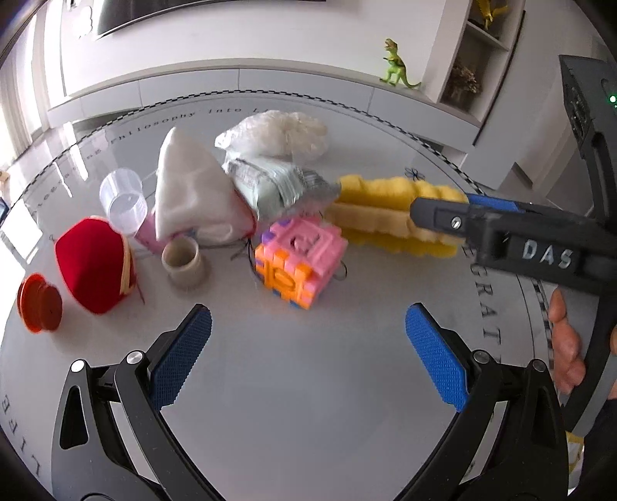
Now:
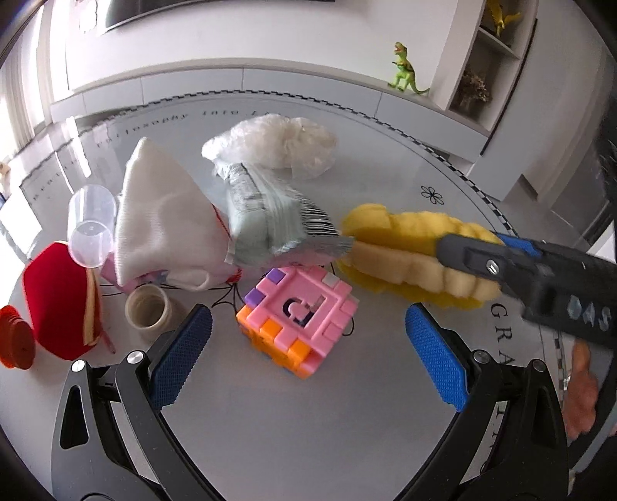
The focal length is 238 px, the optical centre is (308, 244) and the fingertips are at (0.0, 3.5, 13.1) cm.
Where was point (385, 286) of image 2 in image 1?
[364, 239]
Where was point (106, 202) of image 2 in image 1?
[135, 182]
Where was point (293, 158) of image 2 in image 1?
[293, 145]
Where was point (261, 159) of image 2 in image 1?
[266, 147]
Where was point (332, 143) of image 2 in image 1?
[324, 132]
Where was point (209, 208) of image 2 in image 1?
[229, 181]
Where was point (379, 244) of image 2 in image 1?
[356, 203]
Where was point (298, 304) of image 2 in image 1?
[301, 240]
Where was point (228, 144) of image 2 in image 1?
[238, 135]
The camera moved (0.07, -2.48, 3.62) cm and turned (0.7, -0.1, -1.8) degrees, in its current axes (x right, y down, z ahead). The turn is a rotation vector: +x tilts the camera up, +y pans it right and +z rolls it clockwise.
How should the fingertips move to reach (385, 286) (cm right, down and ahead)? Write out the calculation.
Same point in image 1: (364, 239)
Lens distortion: small
With the camera's turn undone = (364, 239) rotated by (-0.7, 0.1, 1.8) degrees = (365, 244)
Shift in y = 244 − 286 = -42 px
Pixels from centre = 244 − 244 = 0 px
Depth = (focal length × move down − pixels from centre × move ahead) / shift = (238 × (-2.48) − 0 × 3.62) / (-42) = (-590.24 − 0) / (-42) = -590.24 / (-42) = 14.1 cm
Right of the camera ≈ 4.7 cm
Down from the camera ≈ 2.6 cm
From the fingertips = (right, down, depth) − fingertips = (4.7, 2.6, 14.1) − (0.0, 3.5, 13.1) = (4.7, -0.9, 1.0) cm
Between the fingers? maybe
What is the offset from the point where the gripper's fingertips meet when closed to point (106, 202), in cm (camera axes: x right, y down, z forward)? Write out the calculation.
Same point in image 1: (135, 182)
Lens distortion: too large to triangulate
Depth by eye ≈ 12.9 cm
Right of the camera ≈ -15.3 cm
Down from the camera ≈ -3.1 cm
From the fingertips = (right, down, depth) − fingertips = (-15.3, -3.1, 12.9) − (0.0, 3.5, 13.1) = (-15.3, -6.6, -0.2) cm
Between the fingers? no
